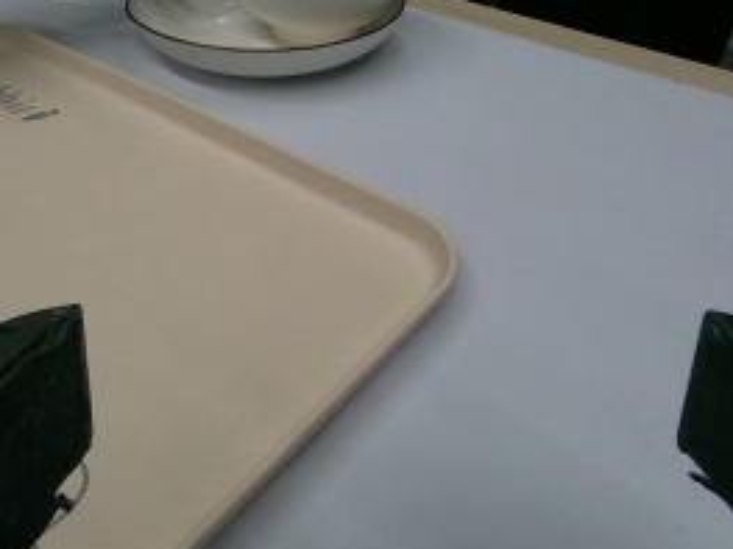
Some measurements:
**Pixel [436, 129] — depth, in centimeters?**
33.3 centimeters

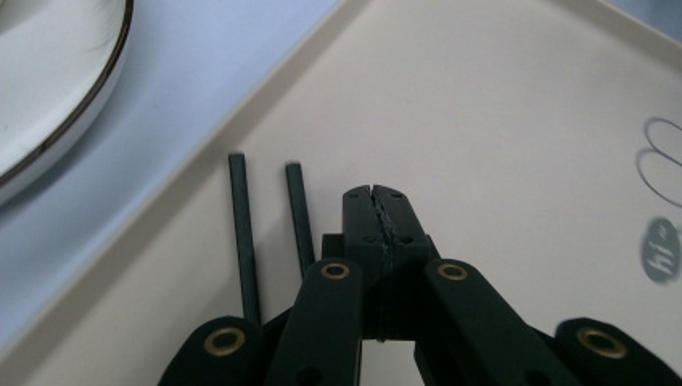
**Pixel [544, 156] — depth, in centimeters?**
16.4 centimeters

